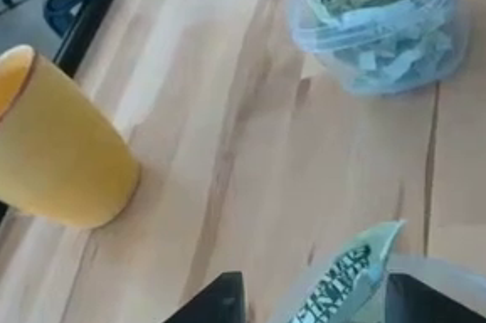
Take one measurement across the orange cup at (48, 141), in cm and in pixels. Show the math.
Actual size ≈ 7.8 cm
Endpoints: (4, 201), (83, 95)
Size in pixels = √((83 - 4)² + (201 - 95)²) = 132 px
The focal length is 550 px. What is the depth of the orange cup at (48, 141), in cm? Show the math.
Distance from the camera = focal length · actual size / size in pixels = 550 · 7.8 / 132 = 32.5 cm
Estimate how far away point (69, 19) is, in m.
0.573
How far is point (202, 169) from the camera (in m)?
0.339
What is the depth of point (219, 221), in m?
0.307
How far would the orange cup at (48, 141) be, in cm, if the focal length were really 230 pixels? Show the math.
Distance from the camera = focal length · actual size / size in pixels = 230 · 7.8 / 132 = 13.6 cm
